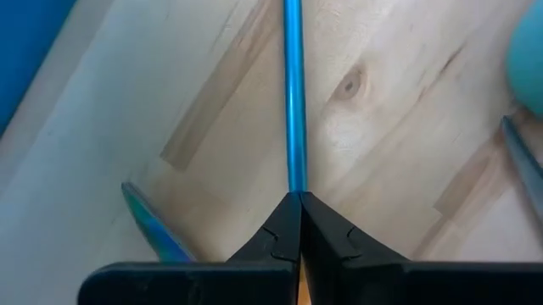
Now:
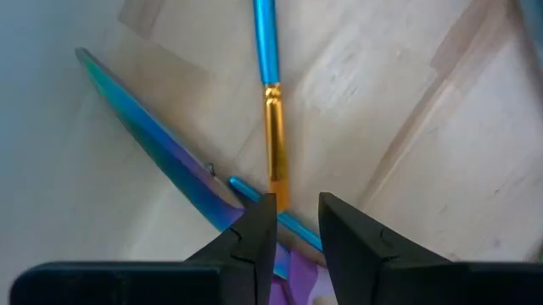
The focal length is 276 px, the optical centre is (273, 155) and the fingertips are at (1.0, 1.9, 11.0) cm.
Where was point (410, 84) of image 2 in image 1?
[415, 222]
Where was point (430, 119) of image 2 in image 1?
[436, 251]
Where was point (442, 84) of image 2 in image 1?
[446, 223]
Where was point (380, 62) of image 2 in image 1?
[388, 202]
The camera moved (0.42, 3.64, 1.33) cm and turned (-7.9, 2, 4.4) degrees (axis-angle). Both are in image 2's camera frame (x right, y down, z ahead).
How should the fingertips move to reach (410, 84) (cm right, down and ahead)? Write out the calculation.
Same point in image 1: (415, 222)
Lens distortion: small
Without the rotation = (415, 222) rotated by (7.9, -2, -4.4) degrees = (403, 172)
Shift in y = 172 − 84 = 88 px
Pixels from centre = 172 − 155 = 17 px
Depth = (focal length × move down − pixels from centre × move ahead) ÷ shift = (276 × 3.64 − 17 × 1.33) ÷ 88 = (1004.64 − 22.61) ÷ 88 = 982.03 ÷ 88 = 11.2 cm
Right of the camera = (x − centre x) × depth ÷ focal length = (410 − 273) × 11.2 ÷ 276 = 5.6 cm
Down from the camera = (y − centre y) × depth ÷ focal length = (84 − 155) × 11.2 ÷ 276 = -2.9 cm
Offset = (right, down, depth) − fingertips = (5.6, -2.9, 11.2) − (1.0, 1.9, 11.0) = (4.6, -4.8, 0.2) cm
If I closed now, would that point be between the fingertips? no
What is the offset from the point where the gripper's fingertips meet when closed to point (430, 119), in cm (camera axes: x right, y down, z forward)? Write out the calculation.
Same point in image 1: (436, 251)
Lens distortion: small
Without the rotation = (436, 251) rotated by (7.9, -2, -4.4) degrees = (423, 197)
Shift in y = 197 − 119 = 78 px
Pixels from centre = 197 − 155 = 42 px
Depth = (focal length × move down − pixels from centre × move ahead) ÷ shift = (276 × 3.64 − 42 × 1.33) ÷ 78 = (1004.64 − 55.86) ÷ 78 = 948.78 ÷ 78 = 12.2 cm
Right of the camera = (x − centre x) × depth ÷ focal length = (430 − 273) × 12.2 ÷ 276 = 6.9 cm
Down from the camera = (y − centre y) × depth ÷ focal length = (119 − 155) × 12.2 ÷ 276 = -1.6 cm
Offset = (right, down, depth) − fingertips = (6.9, -1.6, 12.2) − (1.0, 1.9, 11.0) = (5.9, -3.5, 1.2) cm
If I closed now, would that point be between the fingertips? no
